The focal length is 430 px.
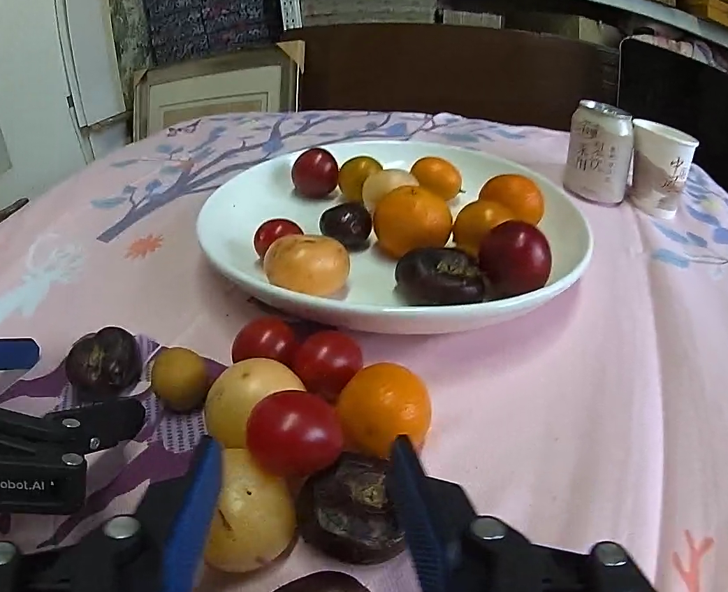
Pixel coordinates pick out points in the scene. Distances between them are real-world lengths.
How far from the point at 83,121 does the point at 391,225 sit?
4.729ft

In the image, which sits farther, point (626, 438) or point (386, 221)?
point (386, 221)

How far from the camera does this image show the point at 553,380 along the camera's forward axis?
0.192 meters

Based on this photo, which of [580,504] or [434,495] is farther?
[580,504]

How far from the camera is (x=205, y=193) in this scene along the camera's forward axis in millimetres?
379

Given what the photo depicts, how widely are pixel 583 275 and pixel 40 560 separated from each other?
0.305 m

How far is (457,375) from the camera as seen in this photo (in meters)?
0.197

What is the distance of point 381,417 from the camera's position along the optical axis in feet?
0.484

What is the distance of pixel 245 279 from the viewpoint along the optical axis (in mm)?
196

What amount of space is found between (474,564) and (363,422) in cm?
8.3

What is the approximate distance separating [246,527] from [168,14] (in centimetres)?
169.2

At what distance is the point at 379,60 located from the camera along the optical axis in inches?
41.89

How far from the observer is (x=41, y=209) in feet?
1.271

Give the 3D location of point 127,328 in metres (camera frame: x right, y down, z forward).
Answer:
(-0.139, 0.017, 0.227)

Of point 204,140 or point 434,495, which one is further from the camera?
point 204,140

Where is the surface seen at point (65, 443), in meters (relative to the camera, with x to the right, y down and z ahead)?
(-0.103, 0.050, 0.116)

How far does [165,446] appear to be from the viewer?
0.163 m

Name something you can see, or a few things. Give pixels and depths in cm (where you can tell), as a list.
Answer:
- paper cup [662, 168]
- orange [384, 407]: 14.9 cm
- dark purple fruit [103, 361]: 17.8 cm
- white oval plate [570, 251]
- pink drink can [598, 150]: 33.8 cm
